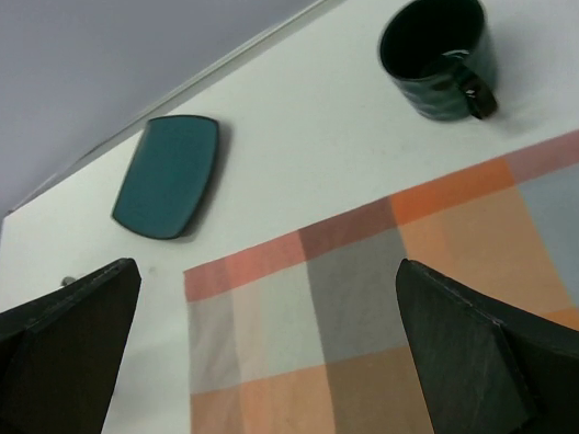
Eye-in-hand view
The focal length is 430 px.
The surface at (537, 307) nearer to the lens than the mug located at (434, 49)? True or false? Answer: true
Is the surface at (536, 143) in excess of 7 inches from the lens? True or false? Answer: true
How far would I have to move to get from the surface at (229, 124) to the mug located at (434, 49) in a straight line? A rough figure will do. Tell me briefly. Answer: About 11 inches apart.
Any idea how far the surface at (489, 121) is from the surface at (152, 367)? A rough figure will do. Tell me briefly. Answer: roughly 18 inches
